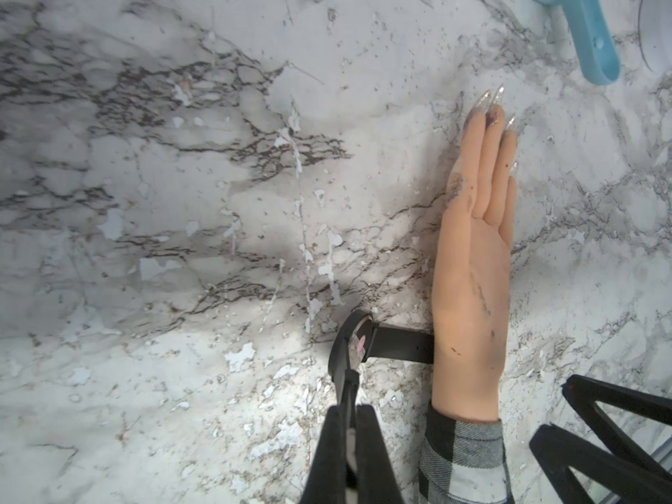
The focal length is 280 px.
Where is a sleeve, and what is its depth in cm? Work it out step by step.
Position in the image: (462, 459)
Endpoints: (420, 453), (504, 453)
Apparent size = 504 - 420 = 84 px
Real size ≈ 5.2 cm
Depth = focal length × real size / apparent size = 280 × 5.2 / 84 = 17.3 cm
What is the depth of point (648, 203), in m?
0.370
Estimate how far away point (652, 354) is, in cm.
40.7
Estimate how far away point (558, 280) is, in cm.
28.7
